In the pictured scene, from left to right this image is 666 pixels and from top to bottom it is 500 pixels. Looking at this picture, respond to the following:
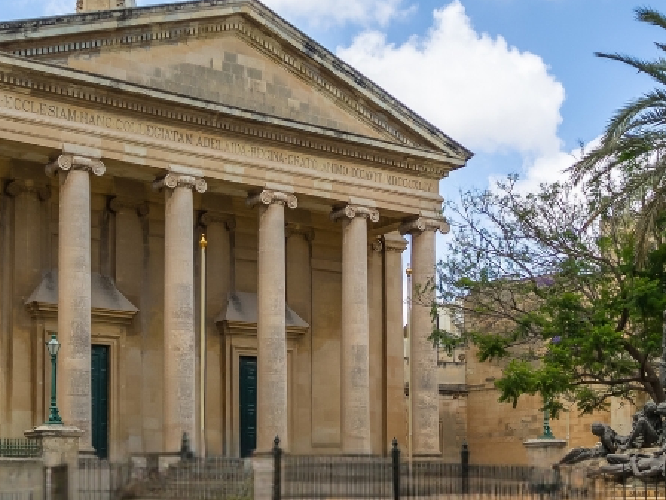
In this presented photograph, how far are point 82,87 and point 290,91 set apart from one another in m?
6.92

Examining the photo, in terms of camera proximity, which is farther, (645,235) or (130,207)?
(130,207)

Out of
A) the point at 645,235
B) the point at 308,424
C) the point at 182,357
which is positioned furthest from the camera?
the point at 308,424

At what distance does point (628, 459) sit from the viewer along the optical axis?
18.9m

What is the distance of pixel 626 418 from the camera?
159 feet

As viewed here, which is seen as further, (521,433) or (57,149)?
(521,433)

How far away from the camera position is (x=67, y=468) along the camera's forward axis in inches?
900

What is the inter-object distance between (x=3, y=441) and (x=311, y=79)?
14.2 meters

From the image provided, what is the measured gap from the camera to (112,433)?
31.8m

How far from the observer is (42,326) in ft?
102

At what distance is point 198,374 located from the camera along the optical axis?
33420mm

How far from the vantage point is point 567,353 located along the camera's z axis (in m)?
28.1

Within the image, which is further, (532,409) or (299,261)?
(532,409)

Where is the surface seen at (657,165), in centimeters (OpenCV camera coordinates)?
(613, -159, 2422)

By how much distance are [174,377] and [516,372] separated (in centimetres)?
794

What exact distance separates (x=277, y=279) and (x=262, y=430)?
12.4 feet

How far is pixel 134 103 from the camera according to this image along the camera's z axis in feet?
97.2

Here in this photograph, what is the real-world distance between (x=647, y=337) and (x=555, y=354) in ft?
6.66

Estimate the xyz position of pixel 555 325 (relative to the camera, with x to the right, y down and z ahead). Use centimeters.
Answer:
(493, 166, 2850)

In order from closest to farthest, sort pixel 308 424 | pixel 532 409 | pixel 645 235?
pixel 645 235 → pixel 308 424 → pixel 532 409

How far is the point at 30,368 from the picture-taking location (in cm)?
3070

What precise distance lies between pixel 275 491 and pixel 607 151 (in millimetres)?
9402

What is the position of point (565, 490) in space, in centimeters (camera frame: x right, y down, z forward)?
(317, 327, 1757)
